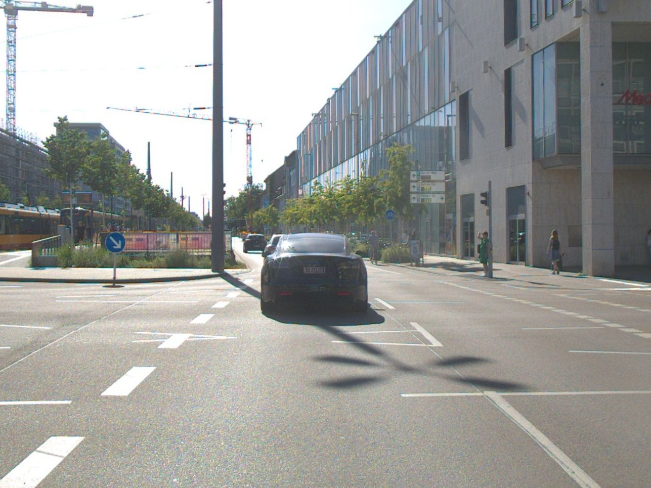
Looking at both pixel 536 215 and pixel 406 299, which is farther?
pixel 536 215

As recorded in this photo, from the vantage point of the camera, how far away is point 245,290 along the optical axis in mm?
21985

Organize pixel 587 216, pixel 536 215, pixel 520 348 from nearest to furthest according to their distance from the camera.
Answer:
pixel 520 348, pixel 587 216, pixel 536 215

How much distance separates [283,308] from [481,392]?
21.9 ft

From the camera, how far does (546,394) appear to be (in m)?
7.53

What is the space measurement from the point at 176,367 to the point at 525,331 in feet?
18.0

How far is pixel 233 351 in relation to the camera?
10.1 m

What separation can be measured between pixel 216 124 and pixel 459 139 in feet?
68.4

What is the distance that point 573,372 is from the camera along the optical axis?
878 centimetres

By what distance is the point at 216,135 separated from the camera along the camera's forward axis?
30.4m

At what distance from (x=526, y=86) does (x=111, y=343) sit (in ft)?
98.6

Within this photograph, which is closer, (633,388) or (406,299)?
(633,388)

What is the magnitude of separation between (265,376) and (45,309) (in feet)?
28.4

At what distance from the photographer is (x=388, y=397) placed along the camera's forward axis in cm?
740

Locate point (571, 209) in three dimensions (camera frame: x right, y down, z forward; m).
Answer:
(11.06, -1.48, 36.94)

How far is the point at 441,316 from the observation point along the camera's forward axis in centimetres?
1438

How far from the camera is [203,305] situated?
54.7ft

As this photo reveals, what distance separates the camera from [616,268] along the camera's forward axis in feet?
102

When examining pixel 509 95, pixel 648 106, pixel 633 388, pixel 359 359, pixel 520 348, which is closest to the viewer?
pixel 633 388

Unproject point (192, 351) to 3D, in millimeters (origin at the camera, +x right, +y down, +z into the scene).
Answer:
(-1640, 1270, 10110)

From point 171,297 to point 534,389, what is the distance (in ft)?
40.5

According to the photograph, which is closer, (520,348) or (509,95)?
(520,348)

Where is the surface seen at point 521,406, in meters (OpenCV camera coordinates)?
(1.70, 1.35, 7.17)
